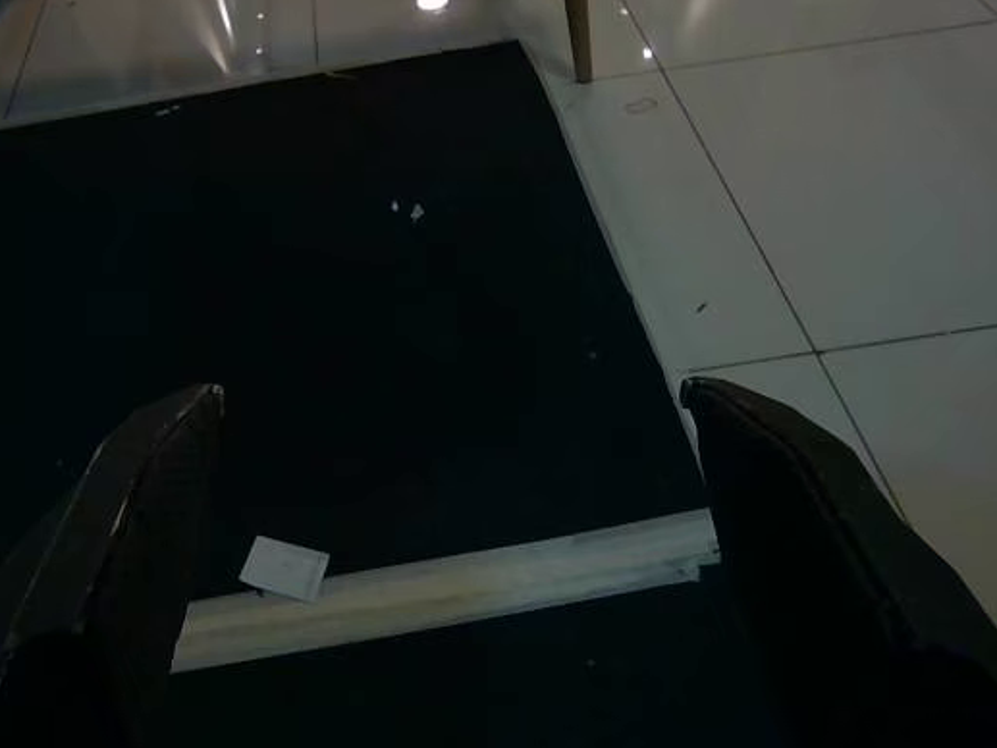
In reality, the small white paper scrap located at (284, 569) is 5.2 centimeters wide.
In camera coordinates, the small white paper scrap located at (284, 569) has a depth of 83.9 centimeters.
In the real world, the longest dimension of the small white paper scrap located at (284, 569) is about 8.6 centimeters.
